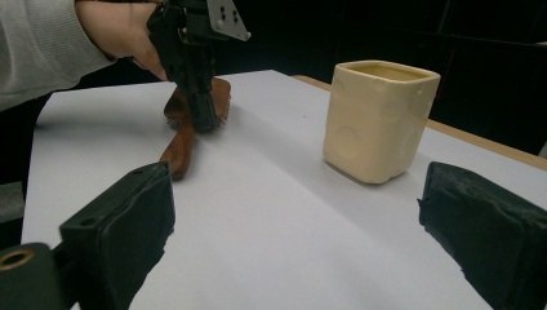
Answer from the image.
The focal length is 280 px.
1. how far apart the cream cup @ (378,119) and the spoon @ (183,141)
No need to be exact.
About 20 cm.
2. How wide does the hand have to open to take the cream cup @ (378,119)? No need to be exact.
About 10 cm.
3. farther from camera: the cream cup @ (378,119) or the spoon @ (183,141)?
The spoon.
